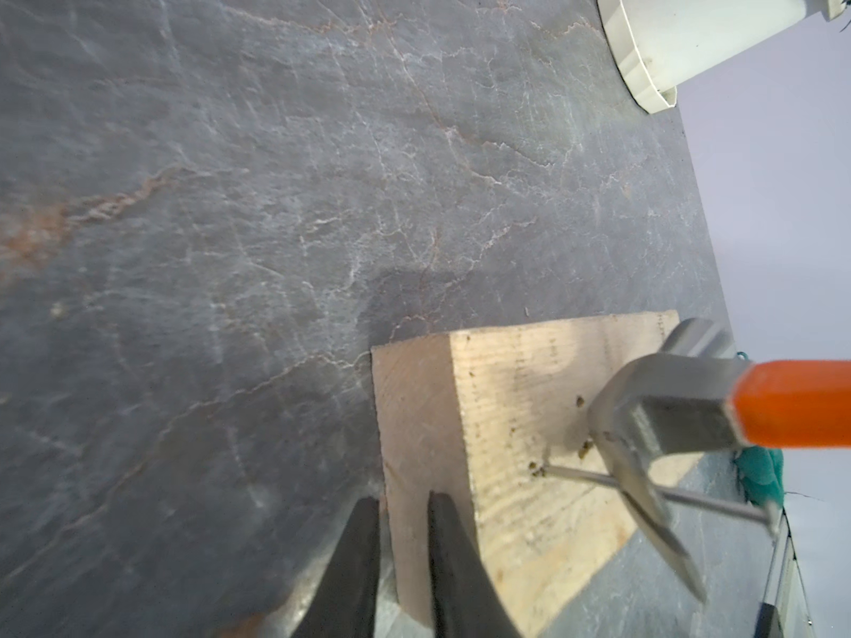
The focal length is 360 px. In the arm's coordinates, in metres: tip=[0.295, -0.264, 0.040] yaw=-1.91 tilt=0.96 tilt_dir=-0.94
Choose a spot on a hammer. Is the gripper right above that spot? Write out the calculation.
Hammer: at (688, 400)
Spot straight below the gripper: (353, 503)
Error right in the picture ≈ 0.055 m
Error up in the picture ≈ 0.028 m
Picture right, in the arm's axes = (cos(yaw), sin(yaw)) = (cos(-1.91), sin(-1.91)) = (-0.333, -0.943)
Picture up, in the arm's axes = (-sin(yaw), cos(yaw)) = (0.943, -0.333)
Move = error right * picture right + error up * picture up = 0.055 * (-0.333, -0.943) + 0.028 * (0.943, -0.333) = (0.008, -0.061) m
Target = tip + move = (0.295, -0.264) + (0.008, -0.061) = (0.303, -0.325) m
Distance to move = sqrt(0.008^2 + (-0.061)^2) = 0.062 m
Lined up (within 0.02 m)? 0.062 >= 0.02, so no
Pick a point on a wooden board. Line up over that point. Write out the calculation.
Wooden board: at (486, 393)
Spot straight below the gripper: (353, 503)
Error right in the picture ≈ 0.018 m
Error up in the picture ≈ 0.030 m
Picture right, in the arm's axes = (cos(yaw), sin(yaw)) = (cos(-1.91), sin(-1.91)) = (-0.333, -0.943)
Picture up, in the arm's axes = (-sin(yaw), cos(yaw)) = (0.943, -0.333)
Move = error right * picture right + error up * picture up = 0.018 * (-0.333, -0.943) + 0.030 * (0.943, -0.333) = (0.022, -0.027) m
Target = tip + move = (0.295, -0.264) + (0.022, -0.027) = (0.317, -0.291) m
Distance to move = sqrt(0.022^2 + (-0.027)^2) = 0.035 m
Lined up before moving (within 0.02 m)? 0.035 >= 0.02, so no
